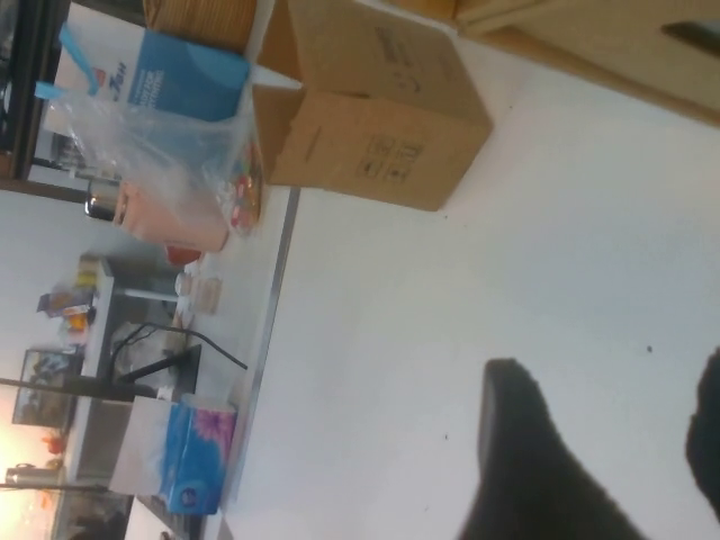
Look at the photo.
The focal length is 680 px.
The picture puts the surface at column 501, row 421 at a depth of 9.3 cm.
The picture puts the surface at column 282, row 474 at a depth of 69.6 cm.
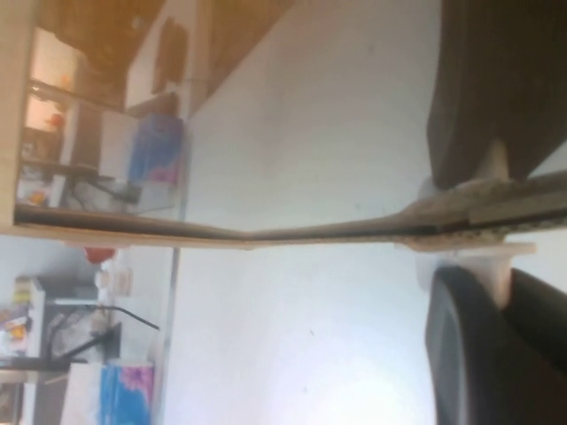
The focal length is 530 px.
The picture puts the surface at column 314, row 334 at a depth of 46.6 cm.
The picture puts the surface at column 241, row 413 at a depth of 57.6 cm.
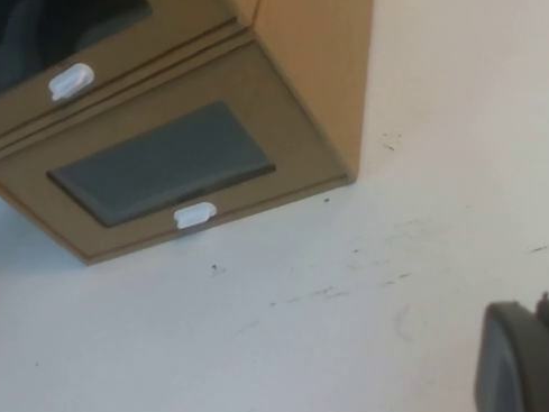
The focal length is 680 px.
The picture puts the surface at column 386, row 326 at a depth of 39.4 cm.
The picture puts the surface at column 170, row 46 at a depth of 43.2 cm.
